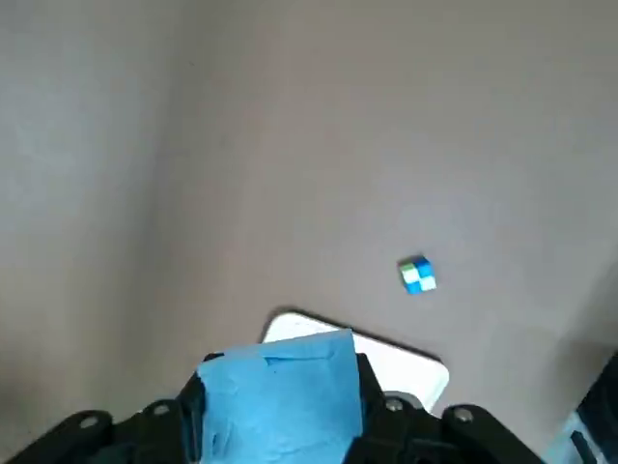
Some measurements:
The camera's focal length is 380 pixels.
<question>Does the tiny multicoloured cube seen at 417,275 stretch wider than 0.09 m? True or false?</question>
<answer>false</answer>
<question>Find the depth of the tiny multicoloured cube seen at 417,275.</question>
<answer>539 mm</answer>
